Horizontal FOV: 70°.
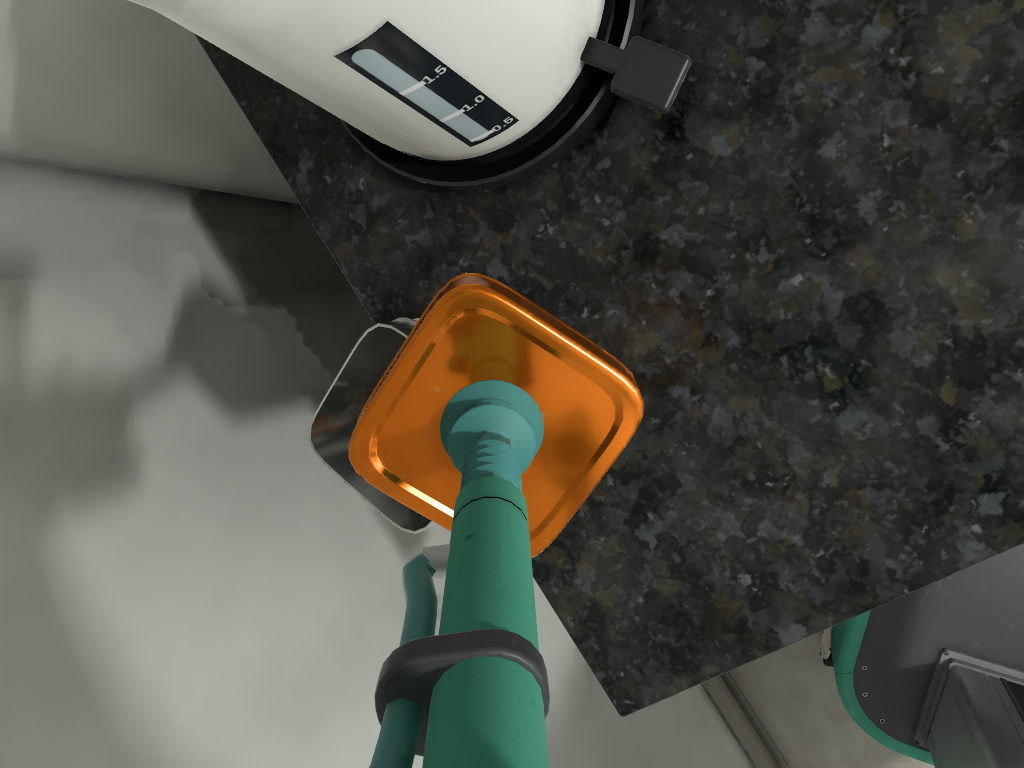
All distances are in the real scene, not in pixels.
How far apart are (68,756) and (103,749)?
0.021m

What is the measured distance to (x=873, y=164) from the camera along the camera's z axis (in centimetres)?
33.7

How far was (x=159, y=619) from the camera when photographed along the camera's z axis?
52.5 cm

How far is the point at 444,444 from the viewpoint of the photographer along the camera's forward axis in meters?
0.231

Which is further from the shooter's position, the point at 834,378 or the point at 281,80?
the point at 834,378

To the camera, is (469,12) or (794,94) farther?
(794,94)

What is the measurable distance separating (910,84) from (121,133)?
0.679m

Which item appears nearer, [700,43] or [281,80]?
[281,80]

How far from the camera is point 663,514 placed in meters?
0.393

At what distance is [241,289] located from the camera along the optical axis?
0.818m

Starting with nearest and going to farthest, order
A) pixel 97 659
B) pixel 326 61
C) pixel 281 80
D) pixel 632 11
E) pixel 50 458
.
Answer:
pixel 326 61, pixel 281 80, pixel 632 11, pixel 97 659, pixel 50 458

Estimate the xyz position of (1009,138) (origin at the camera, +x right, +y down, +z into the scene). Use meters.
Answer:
(0.217, -0.107, 0.317)

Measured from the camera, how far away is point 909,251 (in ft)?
1.104

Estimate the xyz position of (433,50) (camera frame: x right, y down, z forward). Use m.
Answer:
(-0.029, -0.121, 0.265)

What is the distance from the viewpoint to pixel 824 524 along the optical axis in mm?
365

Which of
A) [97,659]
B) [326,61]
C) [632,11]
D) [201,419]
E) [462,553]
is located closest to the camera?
[462,553]

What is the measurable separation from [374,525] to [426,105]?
0.561 m

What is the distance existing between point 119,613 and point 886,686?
947 mm

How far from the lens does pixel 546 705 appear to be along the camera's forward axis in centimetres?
11.6

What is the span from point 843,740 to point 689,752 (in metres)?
0.374

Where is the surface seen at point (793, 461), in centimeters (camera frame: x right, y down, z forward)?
(14.2, 3.9, 36.6)

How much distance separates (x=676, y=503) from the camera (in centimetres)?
39.0

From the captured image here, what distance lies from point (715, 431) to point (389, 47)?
0.789ft
